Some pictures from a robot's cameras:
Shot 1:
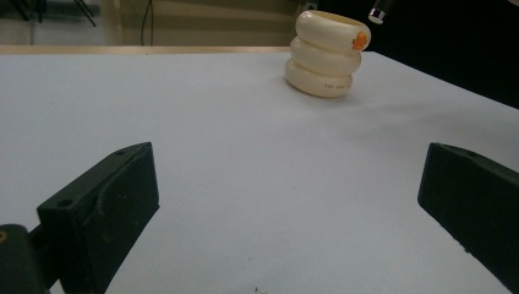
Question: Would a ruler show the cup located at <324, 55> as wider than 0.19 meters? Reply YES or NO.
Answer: NO

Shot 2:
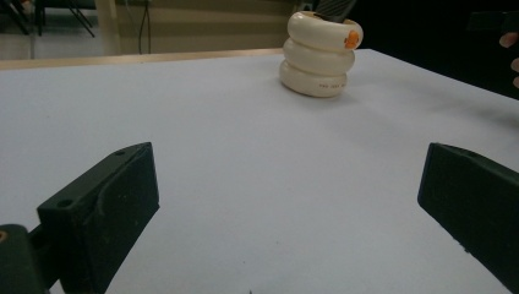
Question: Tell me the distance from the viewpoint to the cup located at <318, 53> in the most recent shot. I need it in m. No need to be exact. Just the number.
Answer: 0.34

